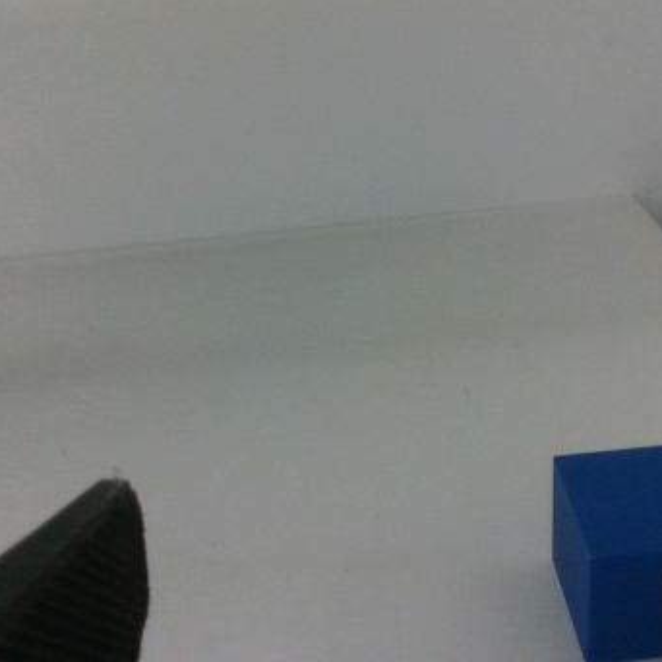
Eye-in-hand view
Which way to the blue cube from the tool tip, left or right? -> Right.
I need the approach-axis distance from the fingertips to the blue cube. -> Approx. 6.0 inches.
